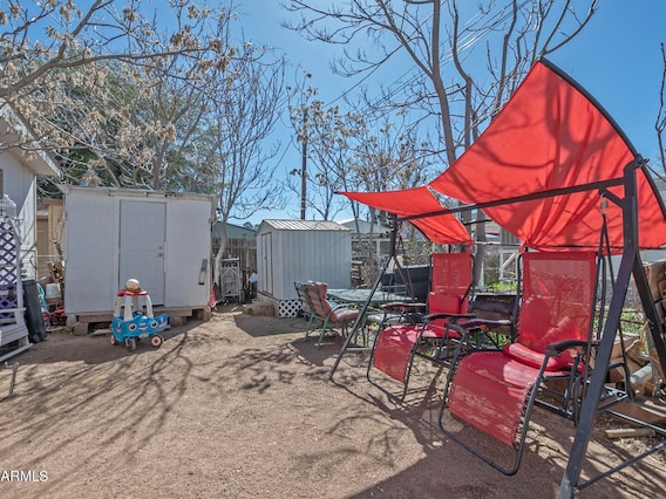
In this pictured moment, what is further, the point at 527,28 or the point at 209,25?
the point at 209,25

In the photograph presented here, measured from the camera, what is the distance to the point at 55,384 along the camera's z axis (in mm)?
3899

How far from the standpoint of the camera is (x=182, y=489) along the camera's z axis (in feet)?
7.05

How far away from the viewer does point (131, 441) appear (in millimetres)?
2717

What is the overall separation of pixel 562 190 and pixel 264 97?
9.73 meters

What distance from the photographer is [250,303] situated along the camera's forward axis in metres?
10.5

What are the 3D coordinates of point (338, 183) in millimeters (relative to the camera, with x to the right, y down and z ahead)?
(155, -1886, 10928)

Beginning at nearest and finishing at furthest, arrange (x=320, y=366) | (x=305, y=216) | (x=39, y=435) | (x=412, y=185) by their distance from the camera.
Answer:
(x=39, y=435) → (x=320, y=366) → (x=412, y=185) → (x=305, y=216)

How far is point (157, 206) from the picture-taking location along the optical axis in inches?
273

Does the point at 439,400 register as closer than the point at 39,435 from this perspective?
No

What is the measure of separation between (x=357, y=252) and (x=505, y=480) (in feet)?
38.1

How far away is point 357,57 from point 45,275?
908cm

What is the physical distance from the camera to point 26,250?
777 centimetres

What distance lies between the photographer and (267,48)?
20.8ft

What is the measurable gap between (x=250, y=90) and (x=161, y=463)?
9.92m

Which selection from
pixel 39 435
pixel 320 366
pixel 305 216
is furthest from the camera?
pixel 305 216

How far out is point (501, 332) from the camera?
4.91m

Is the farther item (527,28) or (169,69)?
(169,69)

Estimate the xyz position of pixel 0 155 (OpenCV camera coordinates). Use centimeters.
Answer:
(-599, -170, 700)

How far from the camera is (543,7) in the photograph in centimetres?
553

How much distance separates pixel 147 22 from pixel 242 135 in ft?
17.1

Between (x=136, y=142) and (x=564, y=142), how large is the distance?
7896mm

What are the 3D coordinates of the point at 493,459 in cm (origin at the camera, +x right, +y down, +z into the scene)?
(103, 135, 245)
